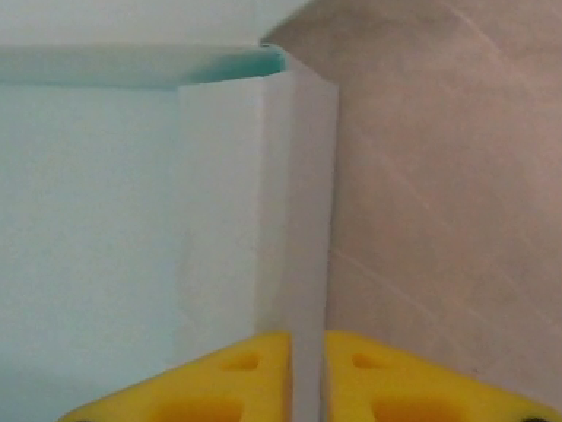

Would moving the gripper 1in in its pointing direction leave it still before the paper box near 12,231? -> Yep
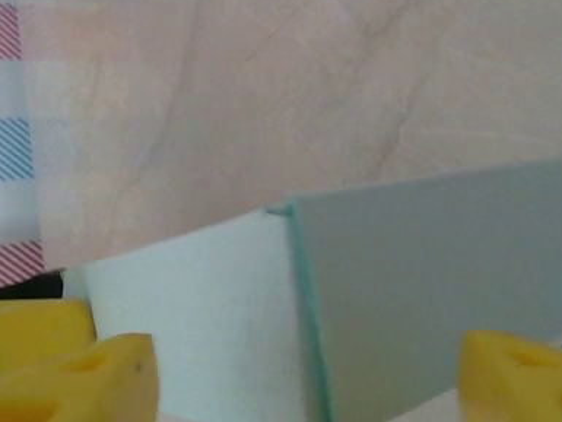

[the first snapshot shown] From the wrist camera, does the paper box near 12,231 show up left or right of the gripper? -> Left
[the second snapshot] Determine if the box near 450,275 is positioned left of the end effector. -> Nope
